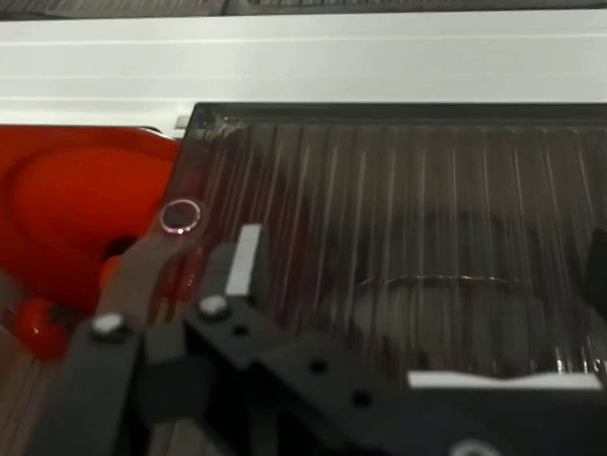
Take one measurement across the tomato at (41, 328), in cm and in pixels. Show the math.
Actual span ≈ 4.9 cm
Endpoints: (30, 351), (55, 303)
Span in the image = √((55 − 30)² + (351 − 303)²) = 54 px
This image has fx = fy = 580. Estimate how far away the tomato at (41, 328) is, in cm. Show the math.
Depth = focal length × actual span ÷ span in the image = 580 × 4.9 ÷ 54 = 52.6 cm
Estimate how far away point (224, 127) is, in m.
0.258
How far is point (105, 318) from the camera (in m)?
0.107
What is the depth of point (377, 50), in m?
0.274
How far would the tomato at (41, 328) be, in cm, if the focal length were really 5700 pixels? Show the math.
Depth = focal length × actual span ÷ span in the image = 5700 × 4.9 ÷ 54 = 517.2 cm
